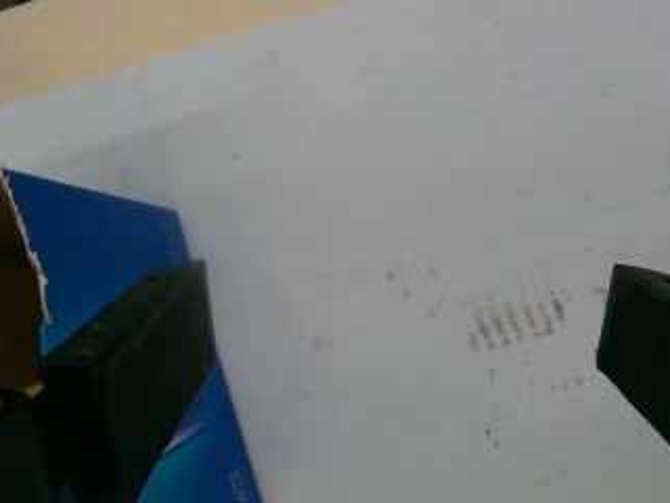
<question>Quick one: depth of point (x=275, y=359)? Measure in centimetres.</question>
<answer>35.0 cm</answer>
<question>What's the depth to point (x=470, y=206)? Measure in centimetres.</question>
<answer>33.1 cm</answer>
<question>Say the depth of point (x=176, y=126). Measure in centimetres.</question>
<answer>36.0 cm</answer>
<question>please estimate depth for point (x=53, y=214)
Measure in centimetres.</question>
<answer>22.2 cm</answer>
